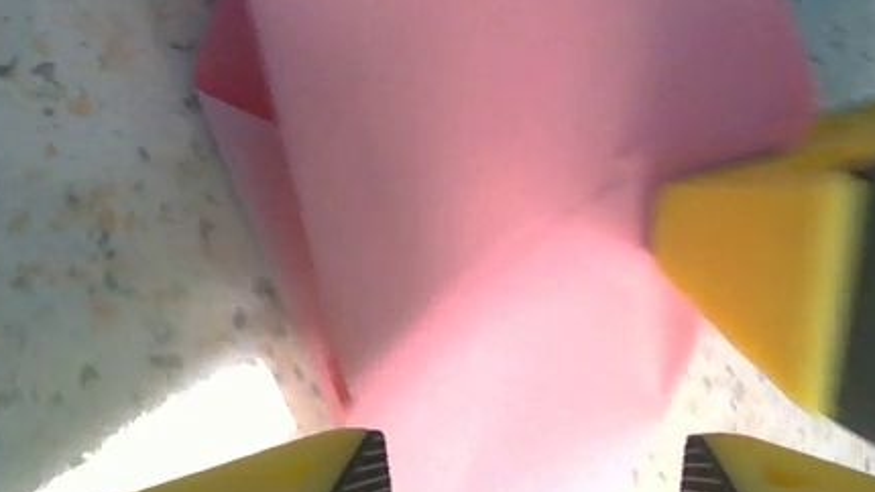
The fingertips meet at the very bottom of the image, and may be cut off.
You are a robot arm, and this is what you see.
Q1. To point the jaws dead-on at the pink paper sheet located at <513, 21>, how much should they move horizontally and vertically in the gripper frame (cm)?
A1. The gripper should go 0.4cm left and 3.8cm up.

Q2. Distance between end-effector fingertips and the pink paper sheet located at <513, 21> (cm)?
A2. 6.7cm away.

